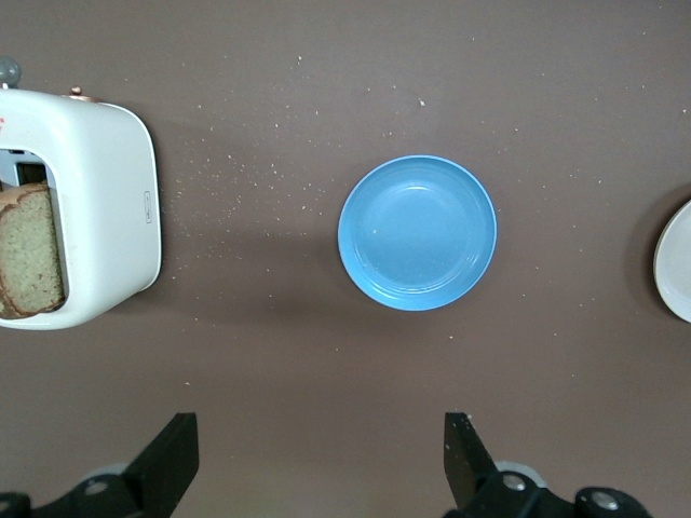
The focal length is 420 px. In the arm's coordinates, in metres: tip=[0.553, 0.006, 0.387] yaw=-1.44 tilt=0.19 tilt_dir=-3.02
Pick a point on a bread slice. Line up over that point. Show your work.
Bread slice: pixel (29, 261)
Where the gripper would land: (340, 232)
Gap right in the picture ~ -0.262 m
Gap up in the picture ~ 0.014 m, ignoring height (the point only appears below the landing spot because of the viewpoint)
Picture right, in the arm's axes = (cos(yaw), sin(yaw)) = (cos(-1.44), sin(-1.44)) = (0.130, -0.991)
Picture up, in the arm's axes = (-sin(yaw), cos(yaw)) = (0.991, 0.130)
Move = gap right * picture right + gap up * picture up = -0.262 * (0.130, -0.991) + 0.014 * (0.991, 0.130) = (-0.020, 0.261) m
Goal = tip + move = (0.553, 0.006) + (-0.020, 0.261) = (0.533, 0.267) m
Distance to move = sqrt((-0.020)**2 + 0.261**2) = 0.262 m
Lined up already (within 0.02 m)? 0.262 >= 0.02, so no
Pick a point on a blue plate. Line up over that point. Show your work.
Blue plate: pixel (418, 220)
Where the gripper would land: (340, 232)
Gap right in the picture ~ 0.099 m
Gap up in the picture ~ 0.010 m
Picture right, in the arm's axes = (cos(yaw), sin(yaw)) = (cos(-1.44), sin(-1.44)) = (0.130, -0.991)
Picture up, in the arm's axes = (-sin(yaw), cos(yaw)) = (0.991, 0.130)
Move = gap right * picture right + gap up * picture up = 0.099 * (0.130, -0.991) + 0.010 * (0.991, 0.130) = (0.023, -0.097) m
Goal = tip + move = (0.553, 0.006) + (0.023, -0.097) = (0.576, -0.091) m
Distance to move = sqrt(0.023**2 + (-0.097)**2) = 0.100 m
Lined up already (within 0.02 m)? 0.100 >= 0.02, so no
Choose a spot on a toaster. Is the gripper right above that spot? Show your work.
Toaster: pixel (80, 145)
Where the gripper would land: (340, 232)
Gap right in the picture ~ -0.229 m
Gap up in the picture ~ 0.110 m
Picture right, in the arm's axes = (cos(yaw), sin(yaw)) = (cos(-1.44), sin(-1.44)) = (0.130, -0.991)
Picture up, in the arm's axes = (-sin(yaw), cos(yaw)) = (0.991, 0.130)
Move = gap right * picture right + gap up * picture up = -0.229 * (0.130, -0.991) + 0.110 * (0.991, 0.130) = (0.079, 0.241) m
Goal = tip + move = (0.553, 0.006) + (0.079, 0.241) = (0.632, 0.247) m
Distance to move = sqrt(0.079**2 + 0.241**2) = 0.254 m
Lined up (within 0.02 m)? 0.254 >= 0.02, so no
